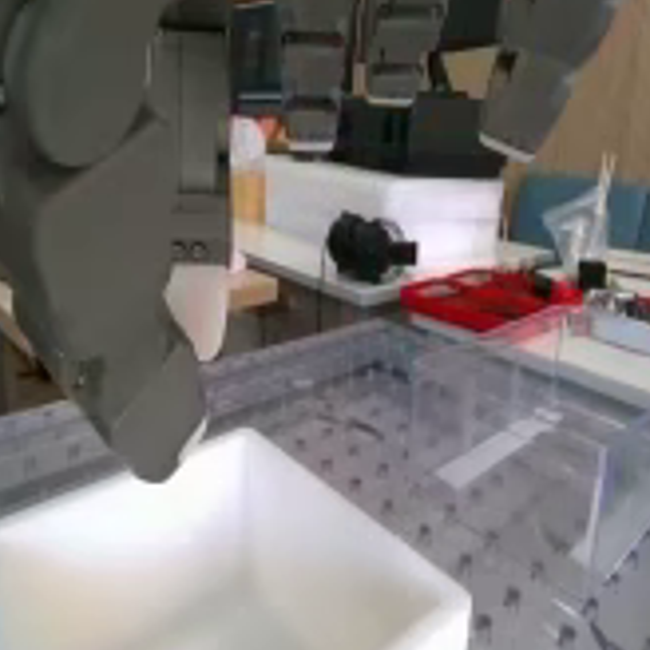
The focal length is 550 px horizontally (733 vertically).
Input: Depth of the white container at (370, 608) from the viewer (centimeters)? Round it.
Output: around 18 cm
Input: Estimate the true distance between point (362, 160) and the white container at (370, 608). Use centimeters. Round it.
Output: around 128 cm
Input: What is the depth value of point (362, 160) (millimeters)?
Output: around 1395 mm
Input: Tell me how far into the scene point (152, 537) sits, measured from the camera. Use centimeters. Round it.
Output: around 19 cm
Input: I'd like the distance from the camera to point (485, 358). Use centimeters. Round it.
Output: around 34 cm
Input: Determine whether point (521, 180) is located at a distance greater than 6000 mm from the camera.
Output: no
